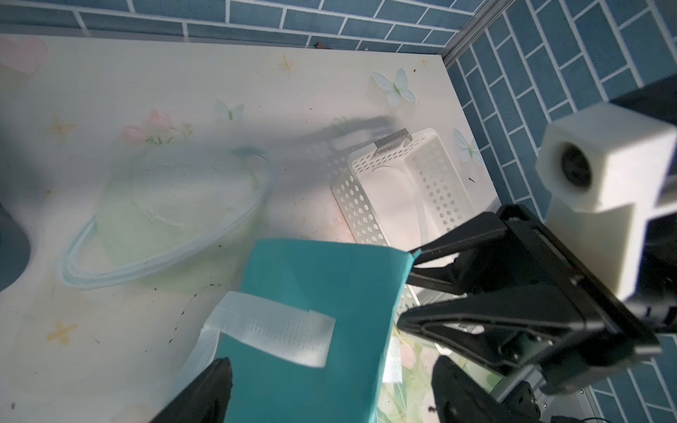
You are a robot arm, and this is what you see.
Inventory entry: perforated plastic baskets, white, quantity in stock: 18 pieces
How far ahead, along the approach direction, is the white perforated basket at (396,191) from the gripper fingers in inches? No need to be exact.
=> 15 in.
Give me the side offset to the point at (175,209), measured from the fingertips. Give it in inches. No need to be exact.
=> 8 in to the left.
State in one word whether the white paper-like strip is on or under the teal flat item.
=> On
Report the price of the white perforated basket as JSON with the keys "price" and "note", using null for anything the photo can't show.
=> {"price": null, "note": "can't tell from the photo"}
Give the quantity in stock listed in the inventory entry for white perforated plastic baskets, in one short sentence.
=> The listed quantity in stock is 18 pieces.
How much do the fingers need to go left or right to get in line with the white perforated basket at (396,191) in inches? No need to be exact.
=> 5 in to the right.
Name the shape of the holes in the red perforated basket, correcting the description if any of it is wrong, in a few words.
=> The basket is white; round holes.
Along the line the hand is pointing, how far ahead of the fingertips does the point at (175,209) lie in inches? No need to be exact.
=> 9 in.
